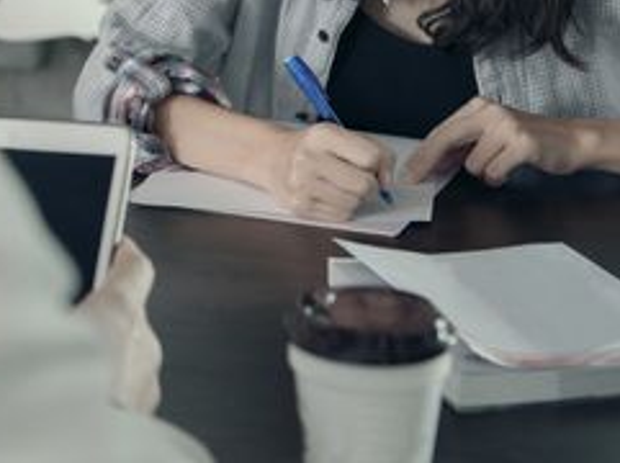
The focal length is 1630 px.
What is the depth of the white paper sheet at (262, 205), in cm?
144.1
